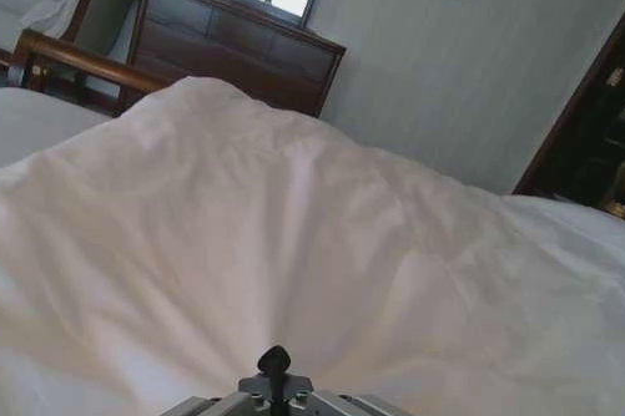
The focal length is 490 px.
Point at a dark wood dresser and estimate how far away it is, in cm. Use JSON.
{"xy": [190, 30], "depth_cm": 272.9}
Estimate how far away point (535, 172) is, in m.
3.31
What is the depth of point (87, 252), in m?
0.33
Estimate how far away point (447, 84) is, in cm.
322.3
